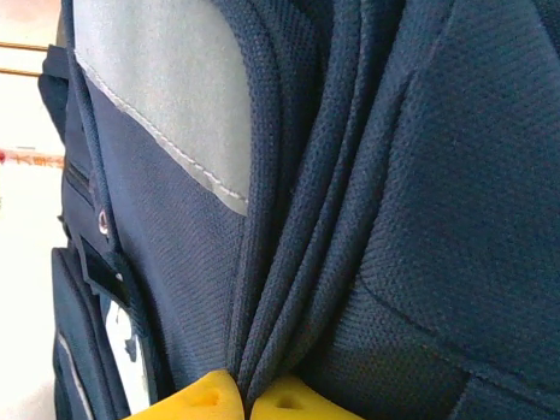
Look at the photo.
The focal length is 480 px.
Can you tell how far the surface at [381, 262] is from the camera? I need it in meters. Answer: 0.072 meters
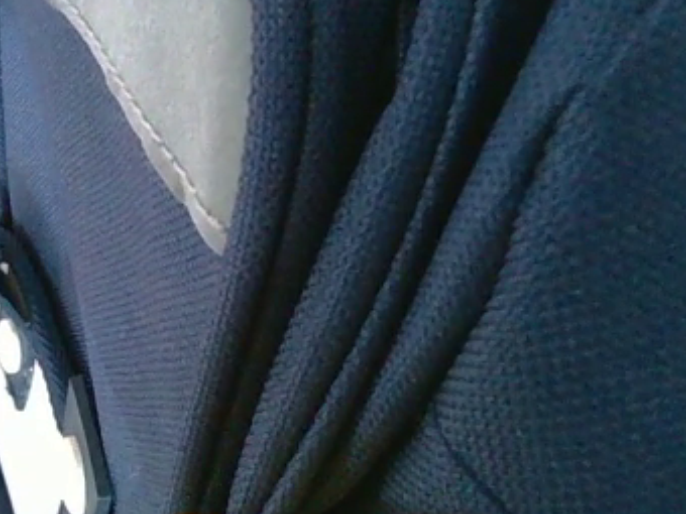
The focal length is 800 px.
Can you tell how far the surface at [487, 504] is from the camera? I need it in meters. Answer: 0.072 meters
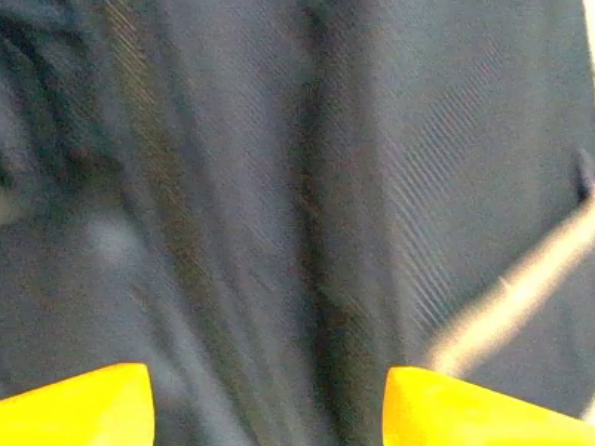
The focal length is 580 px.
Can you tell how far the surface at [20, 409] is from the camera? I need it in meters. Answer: 0.073 meters
